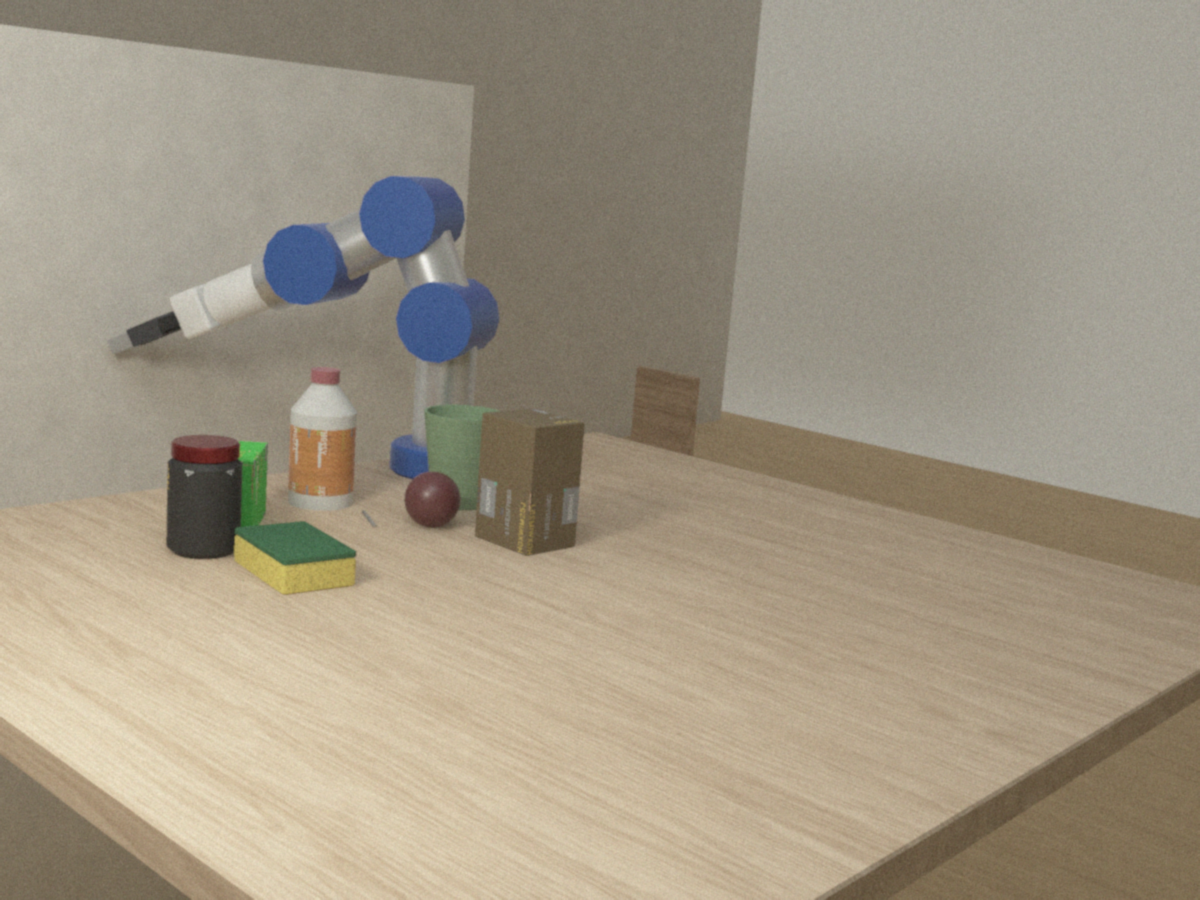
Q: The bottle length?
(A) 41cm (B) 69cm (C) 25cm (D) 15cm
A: D
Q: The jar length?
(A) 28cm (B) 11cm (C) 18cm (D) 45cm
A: B
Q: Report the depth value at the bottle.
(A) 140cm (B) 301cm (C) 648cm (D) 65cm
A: A
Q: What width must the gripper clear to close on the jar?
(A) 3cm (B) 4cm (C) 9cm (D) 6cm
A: D
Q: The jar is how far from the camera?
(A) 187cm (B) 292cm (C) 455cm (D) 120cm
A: D
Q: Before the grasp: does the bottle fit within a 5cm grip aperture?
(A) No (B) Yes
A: A
